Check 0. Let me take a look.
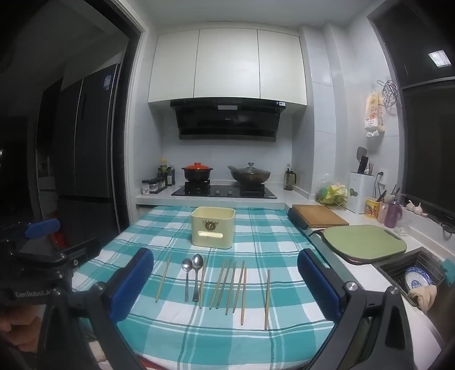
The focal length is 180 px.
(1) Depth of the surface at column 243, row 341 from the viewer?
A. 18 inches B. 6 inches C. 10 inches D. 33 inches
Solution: C
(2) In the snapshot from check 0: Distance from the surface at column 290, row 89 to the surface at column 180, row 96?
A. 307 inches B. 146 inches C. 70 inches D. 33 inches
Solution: D
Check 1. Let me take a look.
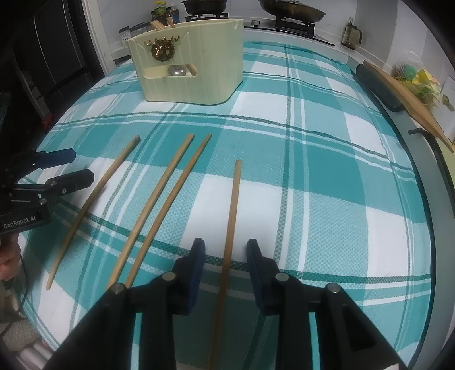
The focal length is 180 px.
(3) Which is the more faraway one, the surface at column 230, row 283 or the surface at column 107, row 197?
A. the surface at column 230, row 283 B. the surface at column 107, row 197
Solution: B
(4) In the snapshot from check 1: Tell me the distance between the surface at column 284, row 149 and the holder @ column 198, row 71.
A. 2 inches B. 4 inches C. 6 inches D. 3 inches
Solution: C
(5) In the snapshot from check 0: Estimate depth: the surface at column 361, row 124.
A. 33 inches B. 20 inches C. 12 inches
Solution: A
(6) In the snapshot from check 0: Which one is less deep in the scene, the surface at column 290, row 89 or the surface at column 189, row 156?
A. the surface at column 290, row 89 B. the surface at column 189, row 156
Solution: A
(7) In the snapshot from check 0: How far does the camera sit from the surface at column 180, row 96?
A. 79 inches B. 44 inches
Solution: B
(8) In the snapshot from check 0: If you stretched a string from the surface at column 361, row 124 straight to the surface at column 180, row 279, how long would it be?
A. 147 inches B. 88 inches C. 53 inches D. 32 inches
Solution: C
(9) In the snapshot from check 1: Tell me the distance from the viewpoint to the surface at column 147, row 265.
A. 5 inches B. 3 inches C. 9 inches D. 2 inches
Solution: A
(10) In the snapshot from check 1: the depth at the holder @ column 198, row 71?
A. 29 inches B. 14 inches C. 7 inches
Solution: C
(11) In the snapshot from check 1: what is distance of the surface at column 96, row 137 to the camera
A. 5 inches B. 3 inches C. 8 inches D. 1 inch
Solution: C
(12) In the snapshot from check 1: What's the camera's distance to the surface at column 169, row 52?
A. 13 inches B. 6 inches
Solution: B
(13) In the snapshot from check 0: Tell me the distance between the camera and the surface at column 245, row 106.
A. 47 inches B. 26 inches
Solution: A
